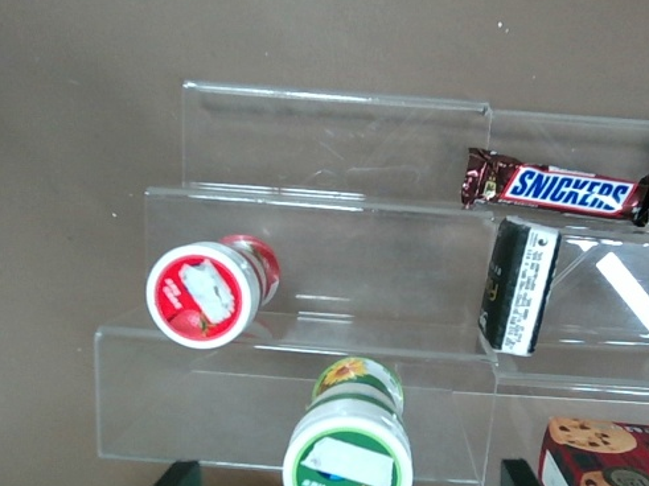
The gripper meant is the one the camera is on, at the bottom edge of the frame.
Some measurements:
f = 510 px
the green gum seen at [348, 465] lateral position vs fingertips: 0.6 centimeters to the left
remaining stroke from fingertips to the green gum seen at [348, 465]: 5.0 centimeters
